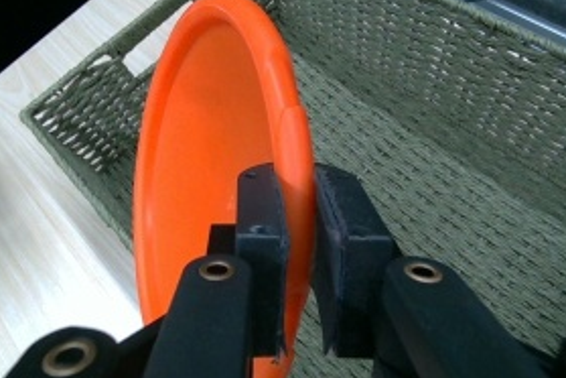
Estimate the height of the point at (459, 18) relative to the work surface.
Around 10.6cm
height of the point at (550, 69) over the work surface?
Around 9.9cm
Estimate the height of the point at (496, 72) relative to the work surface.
Around 7.8cm
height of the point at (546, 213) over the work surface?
Around 0.0cm
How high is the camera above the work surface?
Around 35.0cm
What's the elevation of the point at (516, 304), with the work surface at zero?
Around 0.0cm
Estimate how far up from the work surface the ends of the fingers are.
Around 24.8cm
